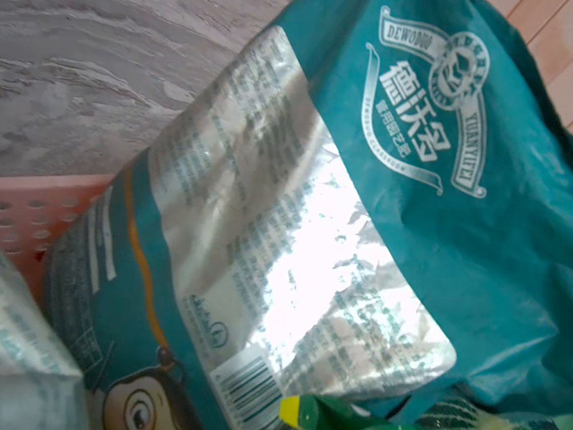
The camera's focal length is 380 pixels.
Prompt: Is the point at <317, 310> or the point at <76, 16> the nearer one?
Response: the point at <317, 310>

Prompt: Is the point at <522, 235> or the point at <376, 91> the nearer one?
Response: the point at <522, 235>

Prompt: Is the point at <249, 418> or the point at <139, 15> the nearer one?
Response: the point at <249, 418>

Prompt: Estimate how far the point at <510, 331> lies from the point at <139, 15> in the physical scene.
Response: 47.1 cm

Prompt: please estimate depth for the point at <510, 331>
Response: 10.8 cm

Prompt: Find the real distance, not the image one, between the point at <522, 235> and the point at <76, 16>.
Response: 45.0 cm

